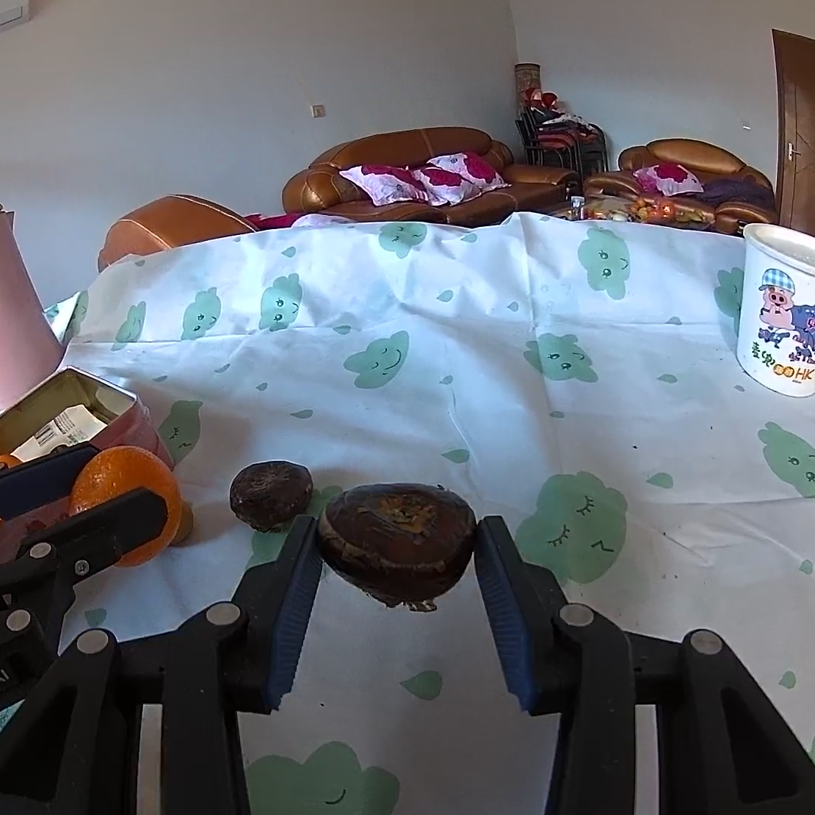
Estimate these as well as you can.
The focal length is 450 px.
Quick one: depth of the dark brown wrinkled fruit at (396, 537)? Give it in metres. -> Estimated at 0.106 metres.
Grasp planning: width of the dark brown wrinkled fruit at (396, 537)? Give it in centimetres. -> Maybe 3.9 centimetres.
